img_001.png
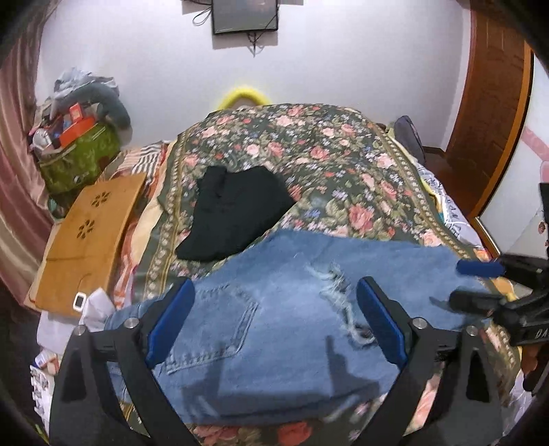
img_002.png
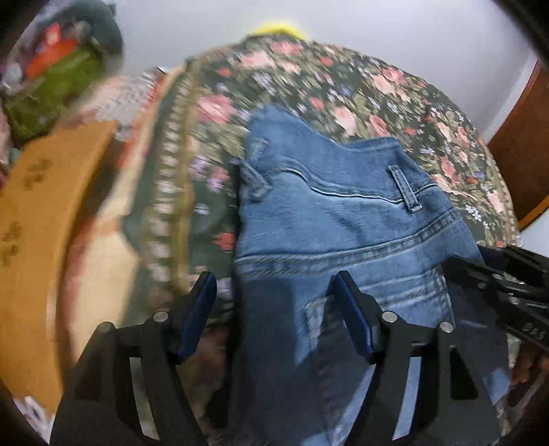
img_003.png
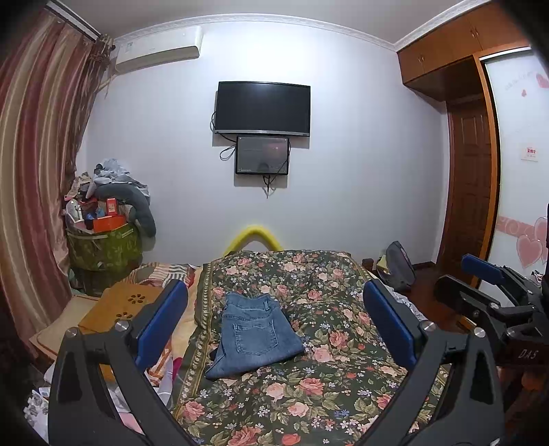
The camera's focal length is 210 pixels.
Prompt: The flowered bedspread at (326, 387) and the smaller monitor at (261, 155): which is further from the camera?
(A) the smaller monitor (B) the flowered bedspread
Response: A

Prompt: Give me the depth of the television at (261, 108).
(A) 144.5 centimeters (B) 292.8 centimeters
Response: A

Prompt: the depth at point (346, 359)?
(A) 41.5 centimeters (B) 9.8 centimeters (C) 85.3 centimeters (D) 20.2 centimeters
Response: A

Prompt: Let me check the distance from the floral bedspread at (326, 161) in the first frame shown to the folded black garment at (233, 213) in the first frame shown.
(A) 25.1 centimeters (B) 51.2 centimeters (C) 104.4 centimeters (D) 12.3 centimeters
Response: A

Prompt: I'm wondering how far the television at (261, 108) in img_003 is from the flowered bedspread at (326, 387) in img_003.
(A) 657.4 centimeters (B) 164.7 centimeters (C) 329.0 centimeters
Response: B

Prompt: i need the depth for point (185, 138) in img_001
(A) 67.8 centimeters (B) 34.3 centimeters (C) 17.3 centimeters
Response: A

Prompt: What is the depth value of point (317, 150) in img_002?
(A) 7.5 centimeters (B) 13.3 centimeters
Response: B

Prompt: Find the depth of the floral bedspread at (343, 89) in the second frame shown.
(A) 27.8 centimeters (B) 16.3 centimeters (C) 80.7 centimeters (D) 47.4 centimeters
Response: A

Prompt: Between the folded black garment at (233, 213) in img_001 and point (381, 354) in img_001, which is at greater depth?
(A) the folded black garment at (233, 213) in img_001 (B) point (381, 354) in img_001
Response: A

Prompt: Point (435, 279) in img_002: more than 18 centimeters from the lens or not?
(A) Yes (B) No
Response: B

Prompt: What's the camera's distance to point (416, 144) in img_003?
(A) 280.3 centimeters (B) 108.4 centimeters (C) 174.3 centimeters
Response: C

